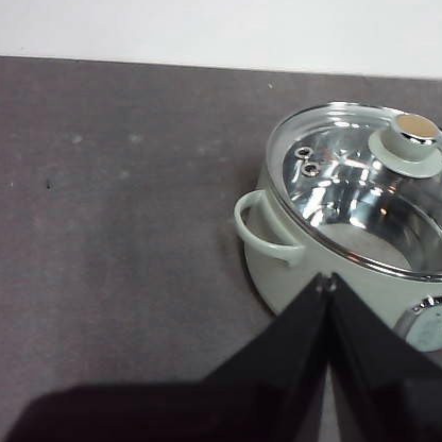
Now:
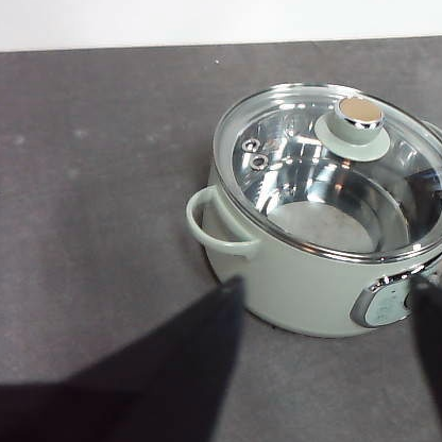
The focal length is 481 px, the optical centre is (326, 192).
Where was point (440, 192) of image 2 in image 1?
out of view
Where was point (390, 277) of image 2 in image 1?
[435, 299]
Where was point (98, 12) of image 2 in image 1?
[164, 30]
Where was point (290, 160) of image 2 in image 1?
[337, 180]
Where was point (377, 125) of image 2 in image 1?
[432, 143]
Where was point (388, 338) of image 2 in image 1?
hidden
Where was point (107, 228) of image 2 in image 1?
[151, 229]
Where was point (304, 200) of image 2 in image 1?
[346, 222]
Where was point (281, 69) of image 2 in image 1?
[331, 98]
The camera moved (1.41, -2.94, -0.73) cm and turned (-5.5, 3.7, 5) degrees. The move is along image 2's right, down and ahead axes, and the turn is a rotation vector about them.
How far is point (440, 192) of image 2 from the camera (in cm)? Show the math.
Match in image 1: out of view, so can't triangulate
Depth by eye ≈ 47.5 cm
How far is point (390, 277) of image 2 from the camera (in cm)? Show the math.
Match in image 1: (435, 299)
Lens distortion: small
With the camera's turn undone = (435, 299) rotated by (5.5, -3.7, -5) degrees = (408, 242)
Parallax in y = 242 - 277 = -35 px
Pixels from centre = 242 - 192 = 50 px
Depth = (focal length · move down - pixels from centre · move ahead) / parallax = (481 · (-2.94) - 50 · (-0.73)) / (-35) = (-1414.14 - (-36.5)) / (-35) = -1377.64 / (-35) = 39.4 cm
